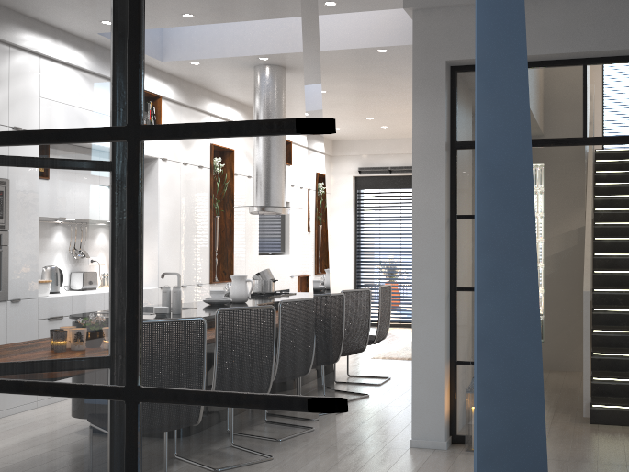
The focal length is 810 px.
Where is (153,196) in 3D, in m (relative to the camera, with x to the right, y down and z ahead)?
(-0.31, -0.08, 1.62)

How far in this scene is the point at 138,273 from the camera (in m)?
1.62

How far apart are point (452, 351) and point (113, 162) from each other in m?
4.45

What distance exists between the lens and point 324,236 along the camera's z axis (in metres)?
1.50

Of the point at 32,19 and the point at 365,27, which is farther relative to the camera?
the point at 365,27

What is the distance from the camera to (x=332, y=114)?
11835 mm

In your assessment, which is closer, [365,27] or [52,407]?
[52,407]

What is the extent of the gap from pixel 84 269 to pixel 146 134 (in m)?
0.30

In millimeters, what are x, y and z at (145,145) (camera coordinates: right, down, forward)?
(-331, -178, 1624)

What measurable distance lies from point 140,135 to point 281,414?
0.61 metres

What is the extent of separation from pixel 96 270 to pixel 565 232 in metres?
8.23

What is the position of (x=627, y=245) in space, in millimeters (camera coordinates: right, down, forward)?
(3325, 102, 8464)

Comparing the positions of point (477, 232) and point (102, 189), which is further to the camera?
point (102, 189)

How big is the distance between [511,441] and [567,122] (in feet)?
14.5

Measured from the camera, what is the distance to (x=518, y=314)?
4.88 ft

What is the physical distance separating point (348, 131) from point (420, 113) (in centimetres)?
793

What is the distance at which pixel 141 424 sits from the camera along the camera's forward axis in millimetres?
1615

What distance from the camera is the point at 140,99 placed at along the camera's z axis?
163cm

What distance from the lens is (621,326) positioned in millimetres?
7374

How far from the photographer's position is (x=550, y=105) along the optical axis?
5.57 metres

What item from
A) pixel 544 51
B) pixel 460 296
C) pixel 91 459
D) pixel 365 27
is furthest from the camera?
pixel 365 27

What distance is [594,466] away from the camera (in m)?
5.11

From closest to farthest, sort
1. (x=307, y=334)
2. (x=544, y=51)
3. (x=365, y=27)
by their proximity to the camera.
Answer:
(x=307, y=334)
(x=544, y=51)
(x=365, y=27)
